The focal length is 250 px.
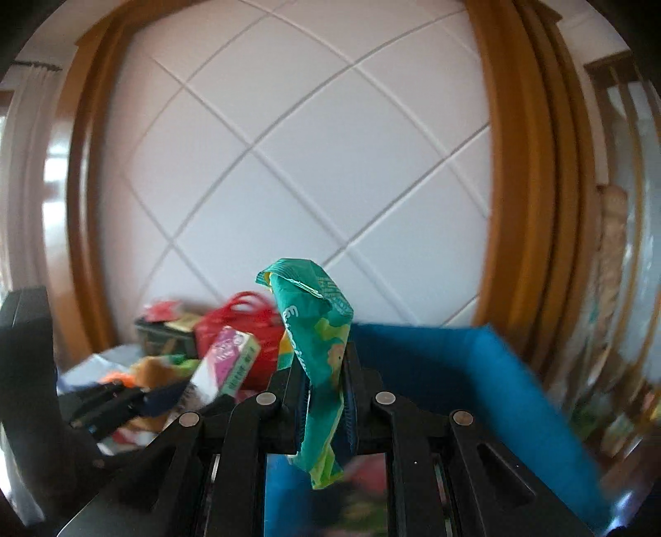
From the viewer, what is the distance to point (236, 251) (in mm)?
697

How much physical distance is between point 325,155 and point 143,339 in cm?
78.3

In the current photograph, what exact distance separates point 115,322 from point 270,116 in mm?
982

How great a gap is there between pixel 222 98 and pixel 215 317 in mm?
642

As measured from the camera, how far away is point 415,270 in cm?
69.3

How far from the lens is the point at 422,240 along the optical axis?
0.670 metres

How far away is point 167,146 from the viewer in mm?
609

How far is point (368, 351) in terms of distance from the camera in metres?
0.537

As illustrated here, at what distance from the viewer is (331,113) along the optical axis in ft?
1.907

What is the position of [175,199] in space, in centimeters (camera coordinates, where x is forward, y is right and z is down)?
(65.6, -46.7, -24.5)

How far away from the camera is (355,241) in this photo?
0.681 m

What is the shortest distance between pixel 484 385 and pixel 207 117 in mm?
1001

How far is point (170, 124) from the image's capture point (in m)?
0.587

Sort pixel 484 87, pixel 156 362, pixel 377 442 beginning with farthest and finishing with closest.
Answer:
1. pixel 484 87
2. pixel 156 362
3. pixel 377 442

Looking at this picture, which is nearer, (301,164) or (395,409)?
(395,409)

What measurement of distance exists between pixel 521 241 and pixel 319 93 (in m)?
0.686

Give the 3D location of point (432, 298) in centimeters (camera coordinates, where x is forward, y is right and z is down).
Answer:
(71.3, 31.2, 5.9)

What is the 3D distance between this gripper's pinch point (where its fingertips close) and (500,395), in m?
0.443

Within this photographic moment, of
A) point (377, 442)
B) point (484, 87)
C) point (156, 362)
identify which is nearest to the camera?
point (377, 442)

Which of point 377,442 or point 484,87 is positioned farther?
point 484,87

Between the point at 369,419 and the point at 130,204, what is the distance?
3.141 feet

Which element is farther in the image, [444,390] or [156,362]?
[444,390]

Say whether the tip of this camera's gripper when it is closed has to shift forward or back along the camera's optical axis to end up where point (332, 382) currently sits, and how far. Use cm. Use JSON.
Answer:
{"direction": "back", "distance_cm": 3.4}

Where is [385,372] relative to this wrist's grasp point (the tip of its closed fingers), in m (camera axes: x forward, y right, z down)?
(0.414, 0.129, 0.175)

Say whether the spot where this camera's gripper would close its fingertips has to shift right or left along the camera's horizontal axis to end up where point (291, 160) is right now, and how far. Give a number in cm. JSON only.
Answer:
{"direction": "left", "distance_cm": 9.8}

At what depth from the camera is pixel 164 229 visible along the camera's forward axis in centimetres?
68.1

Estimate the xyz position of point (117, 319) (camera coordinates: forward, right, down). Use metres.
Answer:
(0.776, -0.865, 0.168)
